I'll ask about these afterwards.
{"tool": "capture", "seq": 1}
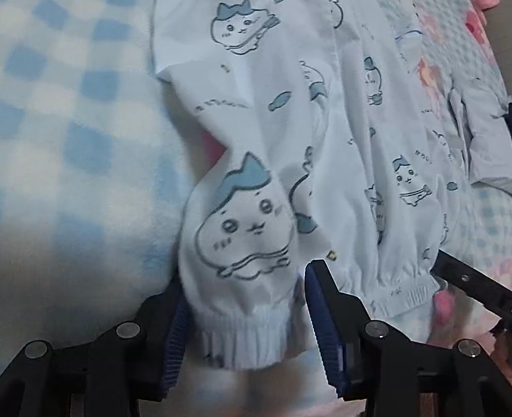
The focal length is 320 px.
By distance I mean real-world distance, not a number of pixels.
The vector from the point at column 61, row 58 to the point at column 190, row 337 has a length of 0.110 metres.
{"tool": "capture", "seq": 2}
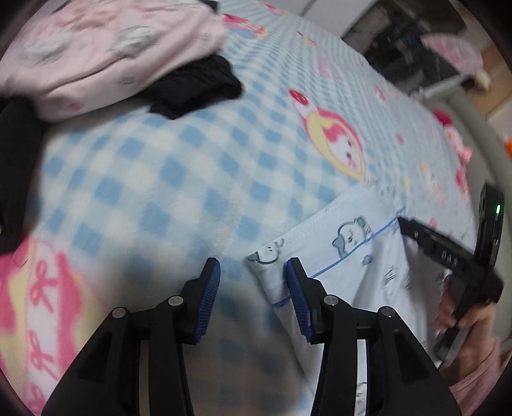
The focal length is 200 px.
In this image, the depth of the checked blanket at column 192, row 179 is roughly 0.106 metres.
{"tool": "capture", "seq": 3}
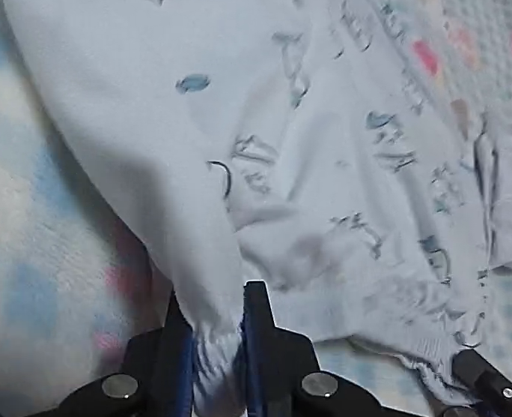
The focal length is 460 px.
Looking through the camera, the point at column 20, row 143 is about 0.107 metres away.
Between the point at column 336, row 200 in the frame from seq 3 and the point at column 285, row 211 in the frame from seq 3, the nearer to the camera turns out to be the point at column 285, row 211 in the frame from seq 3.
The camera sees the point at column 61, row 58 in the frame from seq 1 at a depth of 0.090 metres.
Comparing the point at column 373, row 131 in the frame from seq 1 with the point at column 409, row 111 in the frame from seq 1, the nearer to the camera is the point at column 373, row 131 in the frame from seq 1.
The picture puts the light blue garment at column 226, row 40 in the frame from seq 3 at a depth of 0.189 metres.
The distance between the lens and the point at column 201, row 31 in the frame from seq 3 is 0.178 metres.
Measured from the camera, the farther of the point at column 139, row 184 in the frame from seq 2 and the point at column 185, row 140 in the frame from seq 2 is the point at column 185, row 140 in the frame from seq 2.
